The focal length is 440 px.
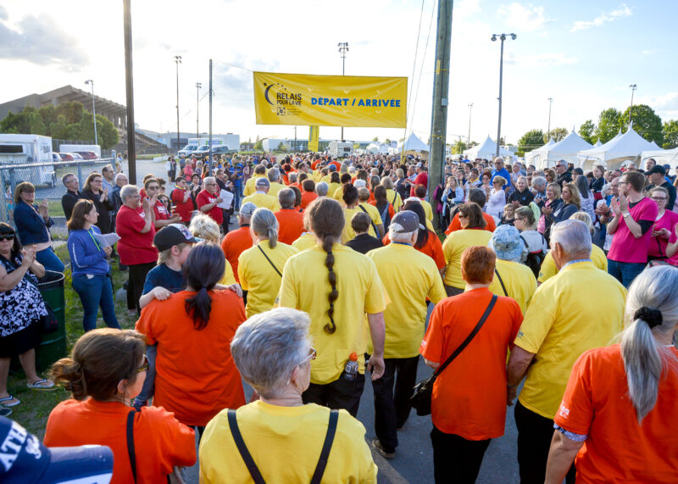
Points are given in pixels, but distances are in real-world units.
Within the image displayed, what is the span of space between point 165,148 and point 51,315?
257 ft

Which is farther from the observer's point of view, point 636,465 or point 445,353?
point 445,353

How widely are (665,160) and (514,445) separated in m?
23.4

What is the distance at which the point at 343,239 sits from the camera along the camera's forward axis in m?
5.98

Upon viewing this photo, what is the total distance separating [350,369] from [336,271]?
0.66 m

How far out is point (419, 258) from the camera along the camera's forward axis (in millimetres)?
3463

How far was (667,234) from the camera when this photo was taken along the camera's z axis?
5352 mm

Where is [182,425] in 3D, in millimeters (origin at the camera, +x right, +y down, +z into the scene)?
(-683, 803, 1910)

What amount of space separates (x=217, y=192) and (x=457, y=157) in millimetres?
41023

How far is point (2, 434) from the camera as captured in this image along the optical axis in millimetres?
910

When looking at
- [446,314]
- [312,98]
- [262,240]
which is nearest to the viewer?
[446,314]

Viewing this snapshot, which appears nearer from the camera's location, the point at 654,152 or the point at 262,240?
the point at 262,240

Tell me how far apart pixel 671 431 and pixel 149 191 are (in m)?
6.97

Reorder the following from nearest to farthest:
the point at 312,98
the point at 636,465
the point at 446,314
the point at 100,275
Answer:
the point at 636,465, the point at 446,314, the point at 100,275, the point at 312,98

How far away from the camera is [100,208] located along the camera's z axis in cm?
789

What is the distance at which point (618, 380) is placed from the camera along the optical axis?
65.6 inches

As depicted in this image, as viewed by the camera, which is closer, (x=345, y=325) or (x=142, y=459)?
(x=142, y=459)

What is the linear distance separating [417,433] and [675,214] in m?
4.35

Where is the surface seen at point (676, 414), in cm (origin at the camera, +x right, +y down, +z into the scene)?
(124, 64, 161)

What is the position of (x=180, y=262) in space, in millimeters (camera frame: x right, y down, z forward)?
(-1149, 147, 3162)

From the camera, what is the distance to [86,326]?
512 cm

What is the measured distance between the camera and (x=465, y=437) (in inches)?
106

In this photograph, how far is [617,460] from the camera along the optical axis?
5.63 feet
